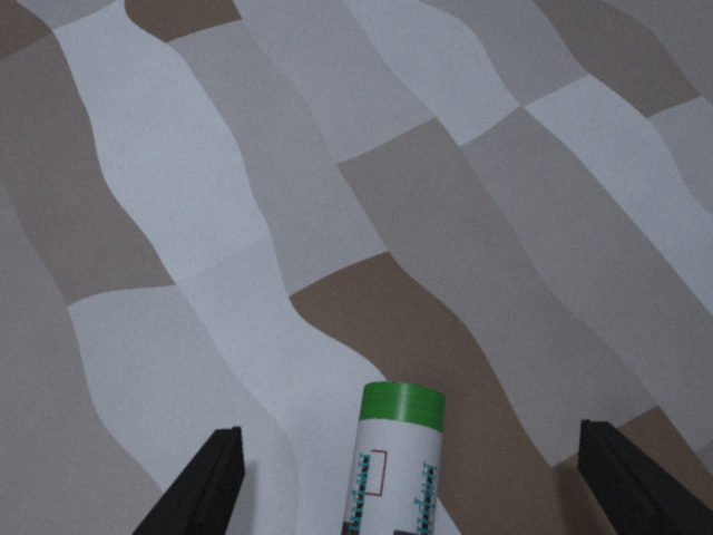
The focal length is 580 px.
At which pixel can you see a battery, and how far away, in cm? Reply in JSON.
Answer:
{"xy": [396, 460], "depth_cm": 16.0}

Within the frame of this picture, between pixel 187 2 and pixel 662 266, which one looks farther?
pixel 187 2

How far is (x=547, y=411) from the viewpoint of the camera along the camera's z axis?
194mm

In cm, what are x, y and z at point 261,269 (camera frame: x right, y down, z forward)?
(-3.5, 0.1, 21.1)

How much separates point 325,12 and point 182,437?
0.196 meters

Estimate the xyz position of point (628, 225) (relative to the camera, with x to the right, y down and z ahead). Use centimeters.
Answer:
(10.7, -1.6, 22.6)

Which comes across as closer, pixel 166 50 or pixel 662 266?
pixel 662 266

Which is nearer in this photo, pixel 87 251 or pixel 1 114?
pixel 87 251

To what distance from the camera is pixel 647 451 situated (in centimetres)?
19.0

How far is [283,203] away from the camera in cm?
22.3

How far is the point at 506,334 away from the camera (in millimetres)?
205

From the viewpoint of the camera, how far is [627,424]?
19.4 cm

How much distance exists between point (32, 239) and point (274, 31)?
0.444 ft

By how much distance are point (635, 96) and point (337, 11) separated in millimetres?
140

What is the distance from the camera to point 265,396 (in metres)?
0.191

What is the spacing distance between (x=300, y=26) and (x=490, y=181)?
11.4 centimetres

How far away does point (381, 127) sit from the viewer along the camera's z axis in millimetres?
241

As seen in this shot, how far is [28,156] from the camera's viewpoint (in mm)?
226
